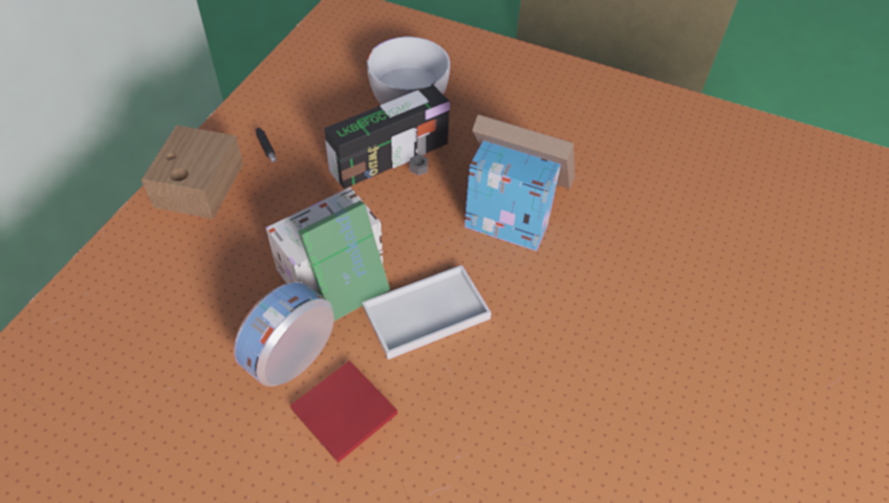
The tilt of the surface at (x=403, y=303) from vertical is 90°.
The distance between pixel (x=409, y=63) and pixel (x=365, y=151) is 0.193 m.
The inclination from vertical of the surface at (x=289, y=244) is 90°.
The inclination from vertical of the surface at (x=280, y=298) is 81°.
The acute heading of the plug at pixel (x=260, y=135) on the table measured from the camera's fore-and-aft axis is 29°.
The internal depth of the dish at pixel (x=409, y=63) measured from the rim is 0.038 m.
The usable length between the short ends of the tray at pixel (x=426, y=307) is 0.098 m.
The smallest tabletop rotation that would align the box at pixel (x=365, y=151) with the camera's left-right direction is 33°.
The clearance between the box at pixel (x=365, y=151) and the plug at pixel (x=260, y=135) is 0.058 m.
